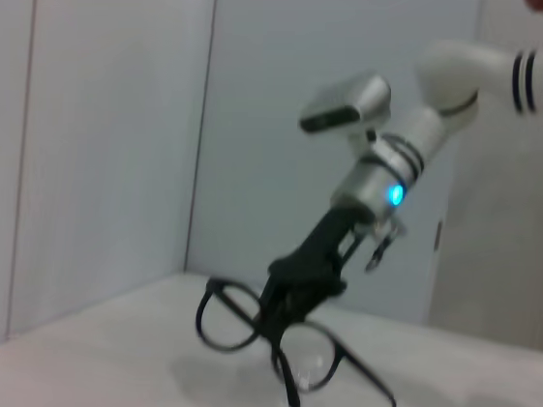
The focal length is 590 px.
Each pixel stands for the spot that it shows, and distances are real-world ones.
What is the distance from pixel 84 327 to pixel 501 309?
1.662 meters

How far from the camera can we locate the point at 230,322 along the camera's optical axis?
0.764 metres

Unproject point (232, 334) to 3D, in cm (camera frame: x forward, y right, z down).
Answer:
(72.5, -4.8, 16.1)

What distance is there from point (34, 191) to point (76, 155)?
72 mm

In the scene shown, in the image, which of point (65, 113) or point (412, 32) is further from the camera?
point (412, 32)

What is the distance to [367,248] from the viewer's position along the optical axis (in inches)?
34.65

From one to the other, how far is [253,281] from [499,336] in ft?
4.540

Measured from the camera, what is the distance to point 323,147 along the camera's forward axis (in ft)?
2.879

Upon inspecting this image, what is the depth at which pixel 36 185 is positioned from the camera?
1.992 ft

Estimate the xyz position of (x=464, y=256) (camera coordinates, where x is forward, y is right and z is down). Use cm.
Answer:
(195.9, 63.1, 17.5)

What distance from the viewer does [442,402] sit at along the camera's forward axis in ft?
2.013

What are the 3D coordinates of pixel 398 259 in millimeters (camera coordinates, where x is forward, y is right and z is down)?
(868, 185, 82)

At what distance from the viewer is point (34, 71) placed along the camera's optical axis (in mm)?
573

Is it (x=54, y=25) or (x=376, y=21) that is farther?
(x=376, y=21)

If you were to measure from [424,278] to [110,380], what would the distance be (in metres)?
0.484

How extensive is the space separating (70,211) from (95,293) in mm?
134

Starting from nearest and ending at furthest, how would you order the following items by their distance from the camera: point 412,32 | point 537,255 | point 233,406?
point 233,406 < point 412,32 < point 537,255

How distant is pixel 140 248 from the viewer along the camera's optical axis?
2.736ft

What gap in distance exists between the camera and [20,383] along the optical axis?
20.98 inches

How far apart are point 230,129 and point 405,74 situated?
0.899 ft

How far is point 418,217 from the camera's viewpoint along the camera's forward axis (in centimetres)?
85.3

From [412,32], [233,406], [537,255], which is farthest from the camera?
[537,255]

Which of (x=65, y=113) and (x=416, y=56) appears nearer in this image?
(x=65, y=113)
